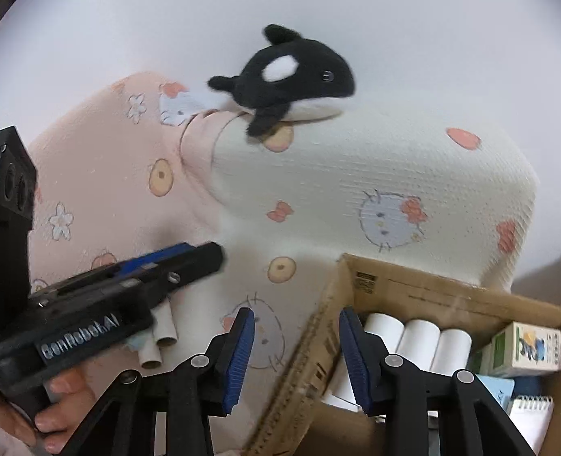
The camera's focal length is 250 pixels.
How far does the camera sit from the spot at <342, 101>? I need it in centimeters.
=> It's about 29.1 centimeters away.
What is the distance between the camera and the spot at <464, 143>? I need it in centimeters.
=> The spot at <464, 143> sits about 25.1 centimeters away.
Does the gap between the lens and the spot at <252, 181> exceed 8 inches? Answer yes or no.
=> Yes
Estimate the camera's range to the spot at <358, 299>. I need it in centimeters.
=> Looks like 25.2 centimeters.
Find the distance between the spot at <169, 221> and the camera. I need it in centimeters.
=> Roughly 46.9 centimeters.
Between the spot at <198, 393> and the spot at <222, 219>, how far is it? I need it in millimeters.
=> Close to 464 millimeters.
